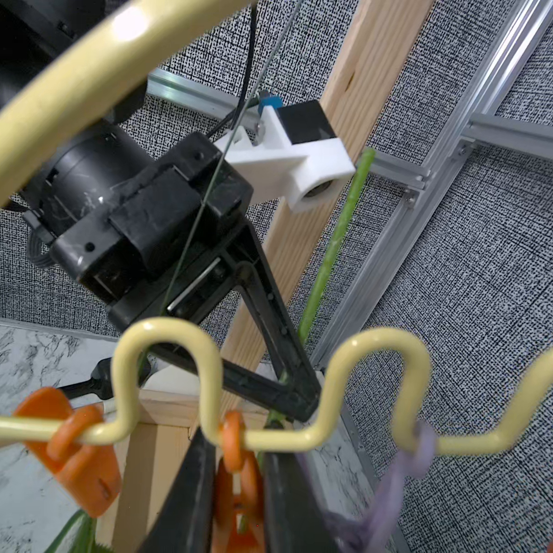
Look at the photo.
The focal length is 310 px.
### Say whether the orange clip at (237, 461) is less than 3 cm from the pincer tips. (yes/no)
Yes.

